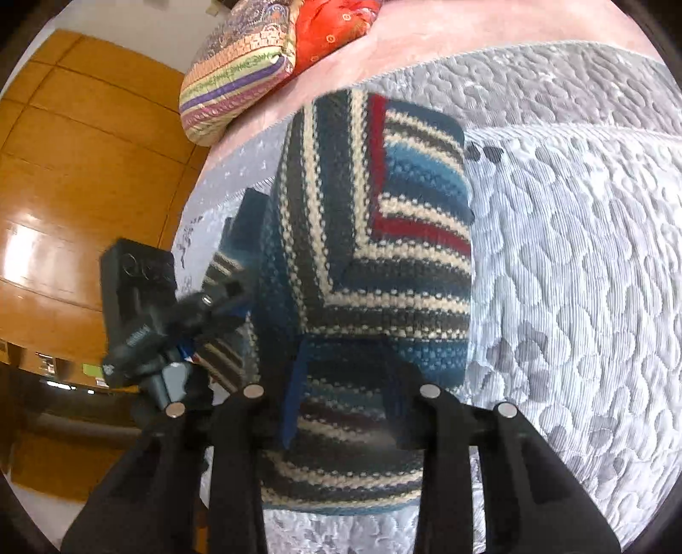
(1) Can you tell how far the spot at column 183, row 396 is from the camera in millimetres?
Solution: about 157 mm
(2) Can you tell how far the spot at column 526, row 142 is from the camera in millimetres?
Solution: about 156 mm
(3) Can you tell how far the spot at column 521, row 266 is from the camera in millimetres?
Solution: about 143 mm
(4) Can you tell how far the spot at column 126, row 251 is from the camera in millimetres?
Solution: about 152 mm
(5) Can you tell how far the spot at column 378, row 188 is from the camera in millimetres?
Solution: about 119 mm
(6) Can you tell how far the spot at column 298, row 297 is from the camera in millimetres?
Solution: about 122 mm
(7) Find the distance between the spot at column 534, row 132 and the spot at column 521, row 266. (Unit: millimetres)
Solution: about 127 mm
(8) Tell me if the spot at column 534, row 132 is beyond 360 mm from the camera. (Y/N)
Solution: N
